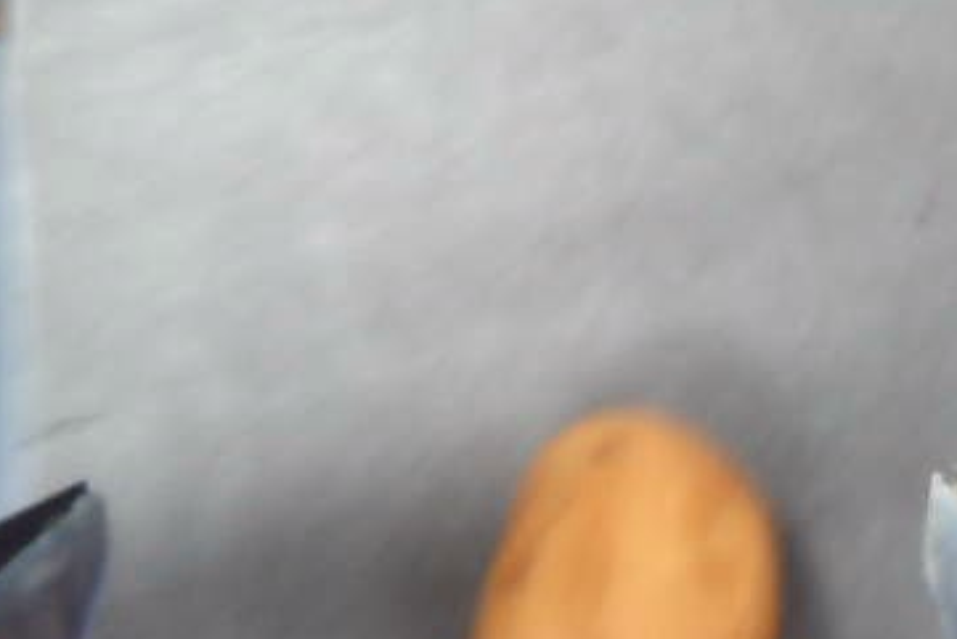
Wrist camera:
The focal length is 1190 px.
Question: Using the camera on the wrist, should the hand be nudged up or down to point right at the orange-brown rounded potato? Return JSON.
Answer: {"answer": "down"}

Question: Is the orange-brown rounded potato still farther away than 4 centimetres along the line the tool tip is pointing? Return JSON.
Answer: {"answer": true}

